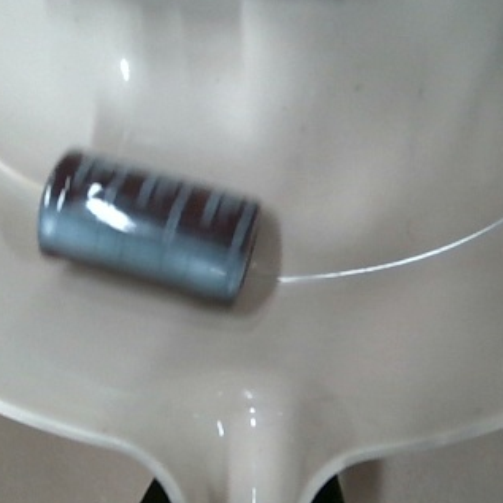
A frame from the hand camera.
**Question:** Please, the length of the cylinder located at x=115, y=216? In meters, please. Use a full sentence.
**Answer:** The object referred to as the cylinder located at x=115, y=216 is roughly 0.053 m long.

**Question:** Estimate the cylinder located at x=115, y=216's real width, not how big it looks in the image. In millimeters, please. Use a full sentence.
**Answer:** To grasp the cylinder located at x=115, y=216, the gripper must open about 26 mm.

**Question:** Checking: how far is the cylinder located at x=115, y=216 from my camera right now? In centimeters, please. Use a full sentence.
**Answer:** The distance from the camera to the cylinder located at x=115, y=216 is 15.4 cm.

